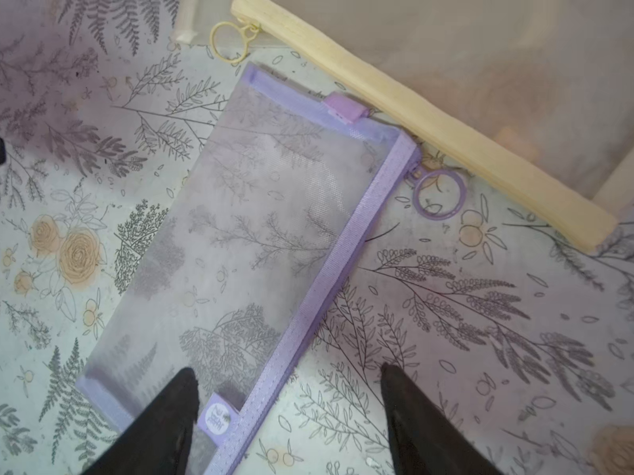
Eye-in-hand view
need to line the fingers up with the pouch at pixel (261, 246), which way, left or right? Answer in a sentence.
For the pouch at pixel (261, 246), it's left.
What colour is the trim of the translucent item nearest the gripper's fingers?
Light purple
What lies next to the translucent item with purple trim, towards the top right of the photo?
Another translucent item, with pale yellow trim, lies next to it.
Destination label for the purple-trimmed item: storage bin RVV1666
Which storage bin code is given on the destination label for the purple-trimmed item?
The storage bin code given is RVV1666.
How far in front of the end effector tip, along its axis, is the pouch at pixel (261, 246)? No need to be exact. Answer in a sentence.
That'd be 0.08 metres.
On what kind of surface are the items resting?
The items are resting on a light surface printed with leaves and flowers.
